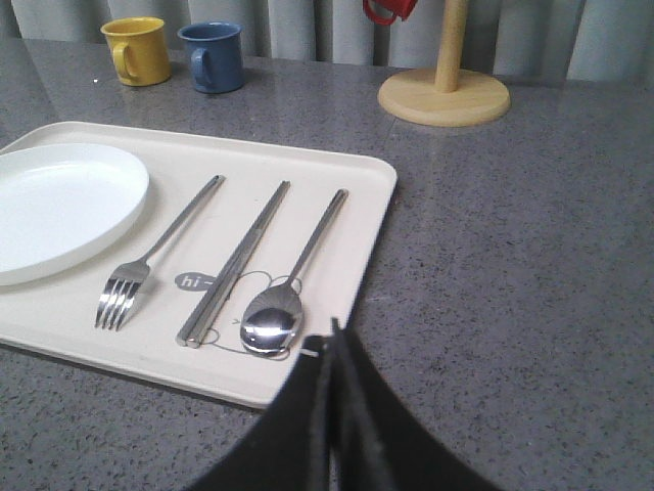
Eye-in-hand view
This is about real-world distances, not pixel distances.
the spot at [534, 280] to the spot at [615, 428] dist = 10.9 centimetres
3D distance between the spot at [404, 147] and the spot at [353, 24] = 26.3 centimetres
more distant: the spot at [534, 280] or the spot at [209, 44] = the spot at [209, 44]
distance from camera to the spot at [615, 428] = 25.7 centimetres
